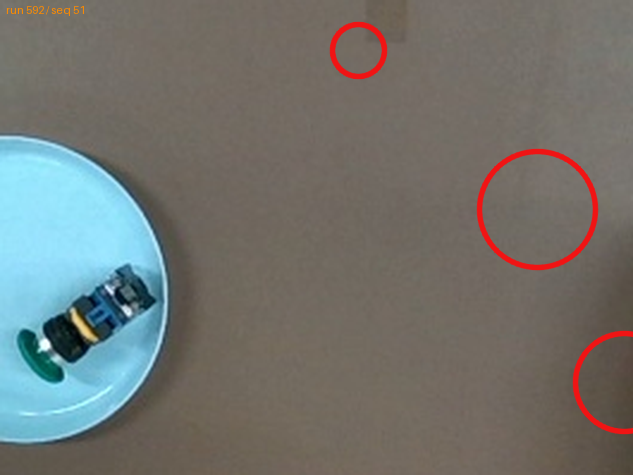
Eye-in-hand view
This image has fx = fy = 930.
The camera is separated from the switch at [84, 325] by 20.9 in.
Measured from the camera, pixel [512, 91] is 21.7 in away.
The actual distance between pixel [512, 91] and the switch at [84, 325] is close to 11.1 in.
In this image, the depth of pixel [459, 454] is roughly 22.2 in.
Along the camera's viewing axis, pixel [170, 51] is 22.0 in out.
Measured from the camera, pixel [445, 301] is 22.0 in away.
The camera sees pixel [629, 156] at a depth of 21.7 in.
